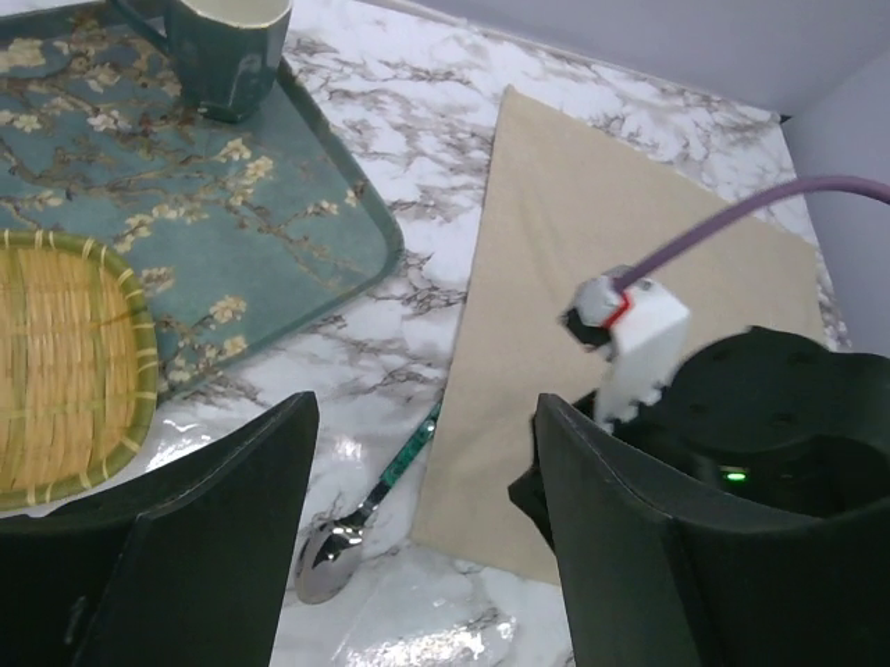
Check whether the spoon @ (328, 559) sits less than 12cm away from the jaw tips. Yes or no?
No.

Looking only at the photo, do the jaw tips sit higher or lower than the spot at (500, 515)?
Higher.

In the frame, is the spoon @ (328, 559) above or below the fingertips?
Below.

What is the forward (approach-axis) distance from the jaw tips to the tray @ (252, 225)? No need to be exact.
About 27cm.

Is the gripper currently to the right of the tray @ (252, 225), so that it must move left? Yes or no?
Yes.

